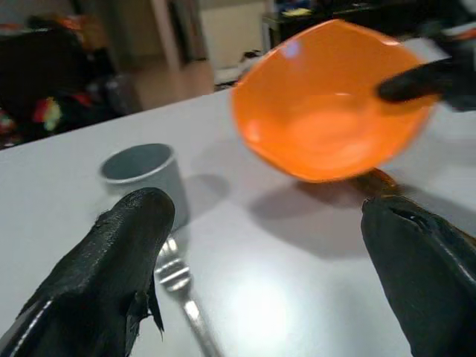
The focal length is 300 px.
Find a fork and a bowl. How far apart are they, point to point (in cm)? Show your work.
Fork: pixel (182, 301), depth: about 25.5 cm
Bowl: pixel (331, 111), depth: about 35.0 cm
Difference in the image plane: about 23.8 cm
Depth difference = 35.0 - 25.5 = 9.5 cm
Distance = sqrt(difference in the image plane^2 + depth difference^2) = sqrt(23.8^2 + 9.5^2) = 25.6 cm
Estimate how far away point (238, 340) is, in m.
0.223
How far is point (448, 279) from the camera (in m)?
0.062
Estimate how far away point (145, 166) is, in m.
0.346
